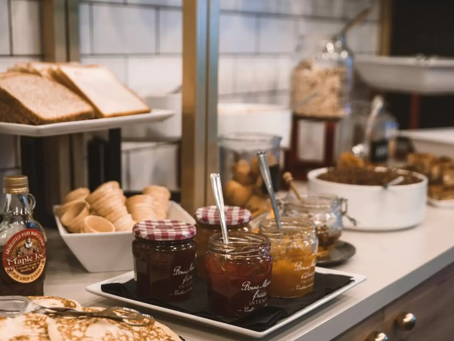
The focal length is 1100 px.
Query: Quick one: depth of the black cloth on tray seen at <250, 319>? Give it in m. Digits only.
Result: 1.23
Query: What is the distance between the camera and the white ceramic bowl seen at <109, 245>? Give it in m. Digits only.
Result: 1.44
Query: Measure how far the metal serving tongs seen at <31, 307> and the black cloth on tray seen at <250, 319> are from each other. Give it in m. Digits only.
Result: 0.24
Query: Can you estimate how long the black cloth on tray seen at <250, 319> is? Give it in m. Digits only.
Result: 0.30
